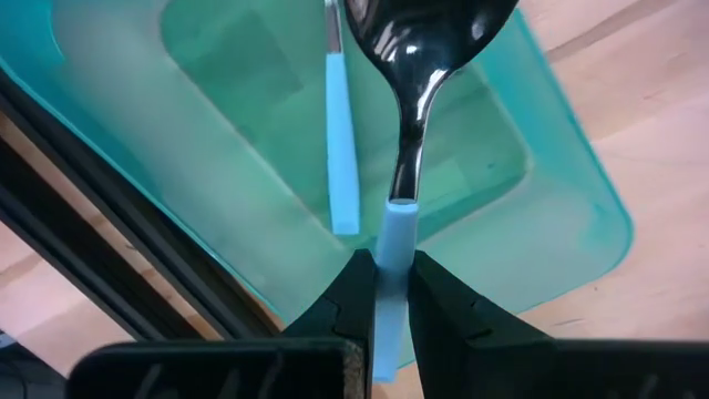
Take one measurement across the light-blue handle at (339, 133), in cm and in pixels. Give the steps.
True size ~ 8.6 cm
Opposite edges: (335, 53), (346, 234)
Size in the image = sqrt((346 - 335)**2 + (234 - 53)**2) = 181 px
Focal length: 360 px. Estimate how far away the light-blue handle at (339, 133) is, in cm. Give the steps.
Depth = focal length * true size / size in the image = 360 * 8.6 / 181 = 17.1 cm
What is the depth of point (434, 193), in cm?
18.6
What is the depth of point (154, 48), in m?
0.16
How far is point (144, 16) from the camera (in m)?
0.15
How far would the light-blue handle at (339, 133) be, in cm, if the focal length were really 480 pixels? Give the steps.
Depth = focal length * true size / size in the image = 480 * 8.6 / 181 = 22.8 cm
